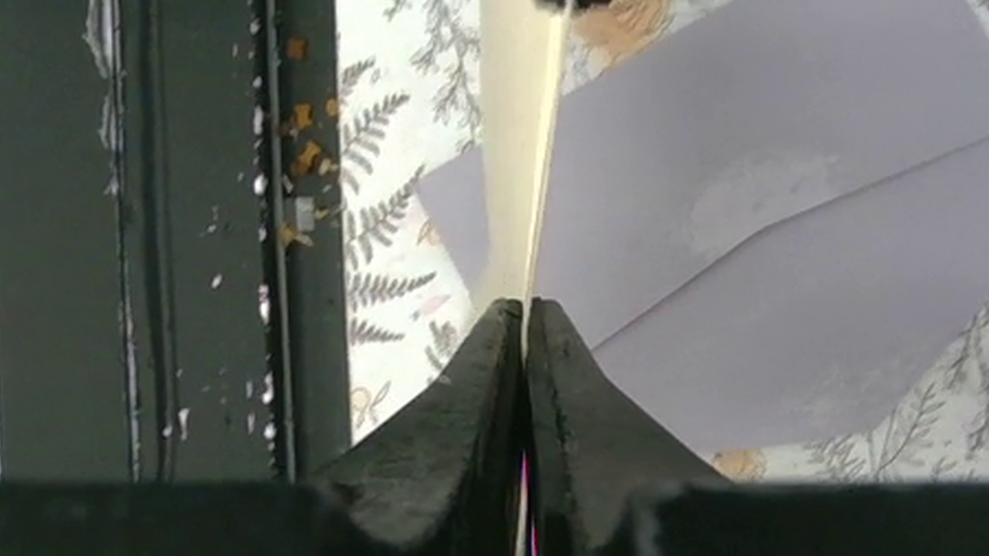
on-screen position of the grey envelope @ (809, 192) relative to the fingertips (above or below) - above
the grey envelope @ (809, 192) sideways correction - 10.8 centimeters right
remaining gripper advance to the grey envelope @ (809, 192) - 15.5 centimeters
